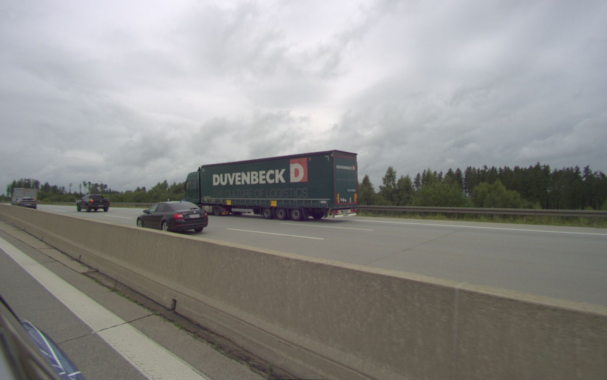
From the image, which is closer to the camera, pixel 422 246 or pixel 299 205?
pixel 422 246

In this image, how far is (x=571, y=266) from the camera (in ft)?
23.6

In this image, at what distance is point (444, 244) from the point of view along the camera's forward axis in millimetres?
10391

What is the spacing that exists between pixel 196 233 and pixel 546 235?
1352cm

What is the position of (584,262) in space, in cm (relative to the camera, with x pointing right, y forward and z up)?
(684, 756, -172)

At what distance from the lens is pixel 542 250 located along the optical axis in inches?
359

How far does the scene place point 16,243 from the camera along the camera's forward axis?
1004 centimetres

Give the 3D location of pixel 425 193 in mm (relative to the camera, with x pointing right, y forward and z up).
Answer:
(17075, 42436, -628)

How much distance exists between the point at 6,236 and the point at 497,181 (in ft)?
195

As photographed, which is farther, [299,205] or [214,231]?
[299,205]

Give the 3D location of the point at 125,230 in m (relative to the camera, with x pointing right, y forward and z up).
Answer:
(-9.20, 16.70, -2.13)

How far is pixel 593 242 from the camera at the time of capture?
10.3 metres

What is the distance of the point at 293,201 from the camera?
64.2 feet

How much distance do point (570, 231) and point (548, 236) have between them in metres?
2.30

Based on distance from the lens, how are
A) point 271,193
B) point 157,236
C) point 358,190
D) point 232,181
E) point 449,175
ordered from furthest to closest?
point 449,175, point 232,181, point 271,193, point 358,190, point 157,236

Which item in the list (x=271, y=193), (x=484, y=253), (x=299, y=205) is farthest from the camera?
(x=271, y=193)

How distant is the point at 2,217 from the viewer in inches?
886

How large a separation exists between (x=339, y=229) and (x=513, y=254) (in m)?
7.46

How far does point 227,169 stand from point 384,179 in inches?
465

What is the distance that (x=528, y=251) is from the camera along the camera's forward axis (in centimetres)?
904

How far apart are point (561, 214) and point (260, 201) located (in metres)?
16.6

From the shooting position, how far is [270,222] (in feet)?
63.9

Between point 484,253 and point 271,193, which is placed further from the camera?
point 271,193
